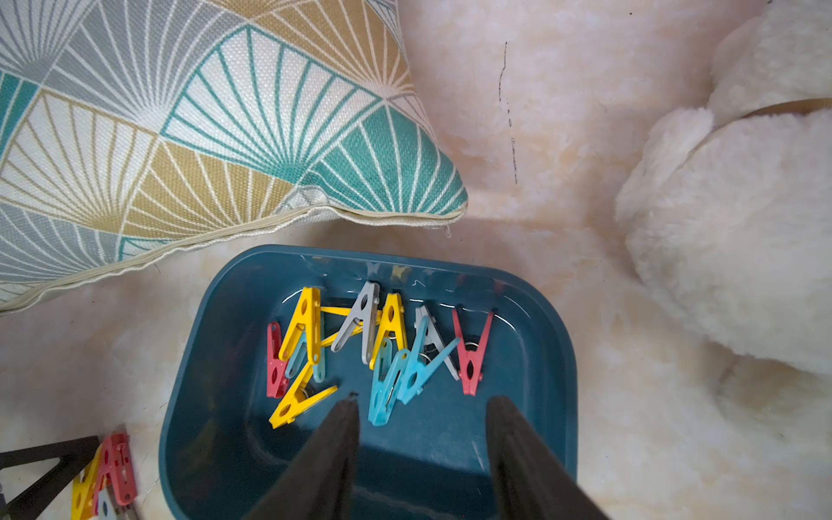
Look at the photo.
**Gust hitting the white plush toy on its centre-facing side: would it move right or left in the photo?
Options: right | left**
right

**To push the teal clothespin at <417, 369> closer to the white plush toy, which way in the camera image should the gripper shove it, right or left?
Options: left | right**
right

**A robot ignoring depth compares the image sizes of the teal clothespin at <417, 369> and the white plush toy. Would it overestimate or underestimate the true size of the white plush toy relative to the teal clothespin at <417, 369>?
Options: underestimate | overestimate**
overestimate

